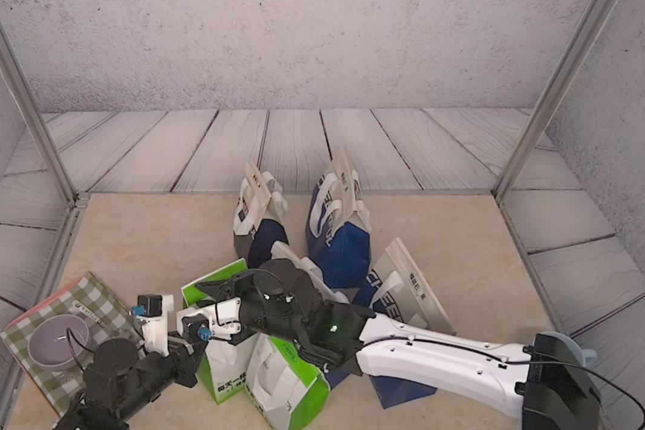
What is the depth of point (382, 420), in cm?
85.4
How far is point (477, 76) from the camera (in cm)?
101.9
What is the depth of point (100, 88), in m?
1.035
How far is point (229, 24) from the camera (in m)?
0.931
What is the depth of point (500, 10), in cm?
90.5
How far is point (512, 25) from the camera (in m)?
0.924
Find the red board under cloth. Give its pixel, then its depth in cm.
(84, 276), 105.3 cm
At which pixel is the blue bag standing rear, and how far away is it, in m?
(339, 244), 0.947 m
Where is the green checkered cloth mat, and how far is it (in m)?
(84, 298), 1.023 m
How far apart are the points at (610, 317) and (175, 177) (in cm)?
102.7
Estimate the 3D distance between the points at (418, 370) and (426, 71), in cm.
73.5
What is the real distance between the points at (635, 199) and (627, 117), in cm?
15.3
